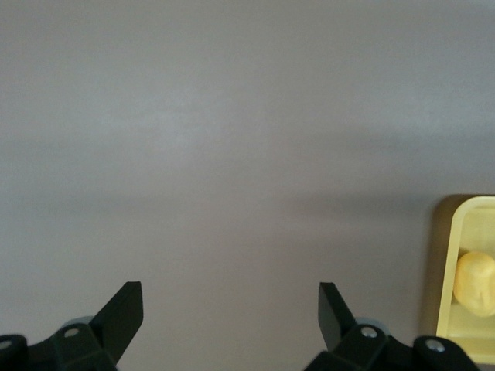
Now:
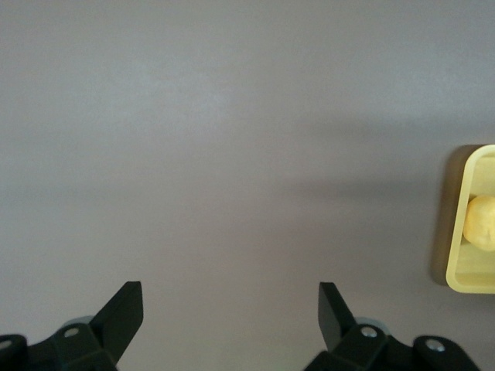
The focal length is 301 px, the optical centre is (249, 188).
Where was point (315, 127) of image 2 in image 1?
[286, 169]
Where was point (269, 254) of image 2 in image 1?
[237, 306]
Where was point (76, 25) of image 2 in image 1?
[38, 58]
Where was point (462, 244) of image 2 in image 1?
[453, 305]
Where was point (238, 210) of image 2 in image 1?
[203, 256]
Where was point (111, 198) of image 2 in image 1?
[70, 237]
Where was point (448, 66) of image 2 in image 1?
[432, 108]
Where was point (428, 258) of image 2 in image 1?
[414, 318]
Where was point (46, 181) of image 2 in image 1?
[2, 217]
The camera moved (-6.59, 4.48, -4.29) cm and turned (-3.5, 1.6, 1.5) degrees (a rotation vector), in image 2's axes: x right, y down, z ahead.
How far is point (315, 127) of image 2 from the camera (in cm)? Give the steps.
Same point in image 1: (286, 169)
Lens distortion: small
With the camera's turn undone = (286, 169) rotated by (3.5, -1.6, -1.5) degrees = (277, 150)
Disparity in x = 277 - 315 = -38 px
Pixels from centre = 277 - 249 = 28 px
Depth = (focal length * move right - pixels from centre * move ahead) / disparity = (301 * (-6.59) - 28 * (-4.29)) / (-38) = (-1983.59 - (-120.12)) / (-38) = -1863.47 / (-38) = 49.0 cm
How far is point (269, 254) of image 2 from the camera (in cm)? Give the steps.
Same point in image 1: (237, 306)
Lens distortion: small
With the camera's turn undone = (237, 306) rotated by (3.5, -1.6, -1.5) degrees = (232, 286)
Disparity in x = 232 - 269 = -37 px
Pixels from centre = 232 - 249 = -17 px
Depth = (focal length * move right - pixels from centre * move ahead) / disparity = (301 * (-6.59) - (-17) * (-4.29)) / (-37) = (-1983.59 - 72.93) / (-37) = -2056.52 / (-37) = 55.6 cm
